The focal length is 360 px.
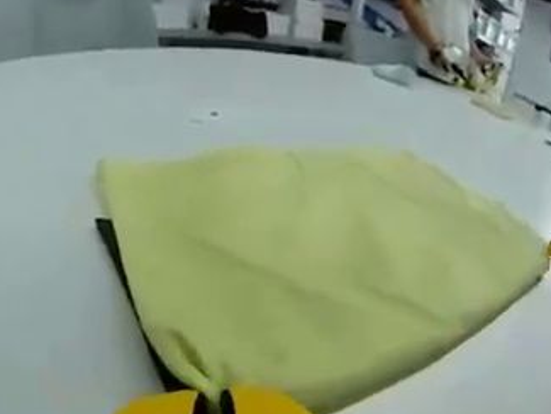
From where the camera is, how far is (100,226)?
0.648 feet

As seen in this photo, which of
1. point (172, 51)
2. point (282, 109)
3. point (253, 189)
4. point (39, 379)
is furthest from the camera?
point (172, 51)

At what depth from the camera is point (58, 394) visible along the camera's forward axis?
0.112 meters

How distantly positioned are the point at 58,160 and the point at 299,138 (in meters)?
0.252

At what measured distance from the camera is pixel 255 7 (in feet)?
8.267

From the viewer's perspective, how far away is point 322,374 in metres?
0.131

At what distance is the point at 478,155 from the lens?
21.01 inches

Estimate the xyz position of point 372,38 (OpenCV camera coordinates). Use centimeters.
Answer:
(40.4, -67.0, 129.7)

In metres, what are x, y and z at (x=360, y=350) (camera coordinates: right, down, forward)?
(0.039, 0.062, 0.148)

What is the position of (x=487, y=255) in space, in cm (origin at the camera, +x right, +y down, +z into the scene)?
(16.9, 3.4, 24.8)

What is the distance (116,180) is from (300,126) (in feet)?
0.842

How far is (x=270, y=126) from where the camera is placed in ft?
1.374

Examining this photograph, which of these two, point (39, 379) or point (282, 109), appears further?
point (282, 109)

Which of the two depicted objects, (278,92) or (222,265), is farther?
(278,92)

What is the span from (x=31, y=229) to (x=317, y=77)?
28.15 inches

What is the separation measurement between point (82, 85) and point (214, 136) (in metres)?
0.289

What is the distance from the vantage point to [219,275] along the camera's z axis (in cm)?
17.2

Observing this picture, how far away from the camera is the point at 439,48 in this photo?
1.313 metres

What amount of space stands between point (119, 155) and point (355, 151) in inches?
9.25

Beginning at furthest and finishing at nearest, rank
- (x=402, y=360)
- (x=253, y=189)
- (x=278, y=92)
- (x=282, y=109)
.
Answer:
1. (x=278, y=92)
2. (x=282, y=109)
3. (x=253, y=189)
4. (x=402, y=360)

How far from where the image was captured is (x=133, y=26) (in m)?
1.070

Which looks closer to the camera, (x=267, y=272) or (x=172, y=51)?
(x=267, y=272)

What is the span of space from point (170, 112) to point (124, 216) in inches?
9.28
